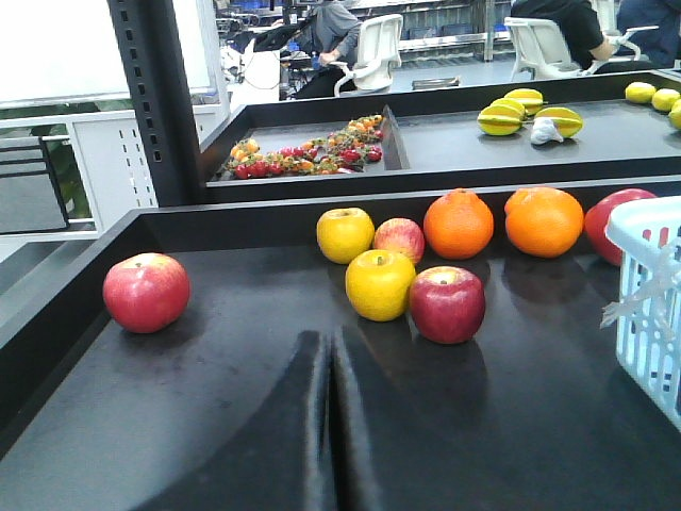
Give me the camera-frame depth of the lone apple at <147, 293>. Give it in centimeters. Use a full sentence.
Looking through the camera, the lone apple at <147, 293> is about 60 centimetres away.
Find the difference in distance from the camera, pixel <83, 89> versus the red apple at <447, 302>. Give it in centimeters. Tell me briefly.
Depth-wise, pixel <83, 89> exceeds the red apple at <447, 302> by 100 centimetres.
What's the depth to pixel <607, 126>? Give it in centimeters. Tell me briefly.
The camera sees pixel <607, 126> at a depth of 127 centimetres.
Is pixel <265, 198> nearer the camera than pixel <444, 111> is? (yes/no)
yes
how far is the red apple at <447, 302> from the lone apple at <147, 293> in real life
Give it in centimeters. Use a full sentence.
The distance separating the lone apple at <147, 293> and the red apple at <447, 302> is roughly 33 centimetres.
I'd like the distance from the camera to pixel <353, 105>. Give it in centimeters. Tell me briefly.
Looking through the camera, pixel <353, 105> is about 155 centimetres away.
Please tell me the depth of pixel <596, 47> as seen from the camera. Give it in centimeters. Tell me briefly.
The camera is separated from pixel <596, 47> by 246 centimetres.
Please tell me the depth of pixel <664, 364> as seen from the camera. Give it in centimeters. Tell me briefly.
The range from the camera to pixel <664, 364> is 42 centimetres.
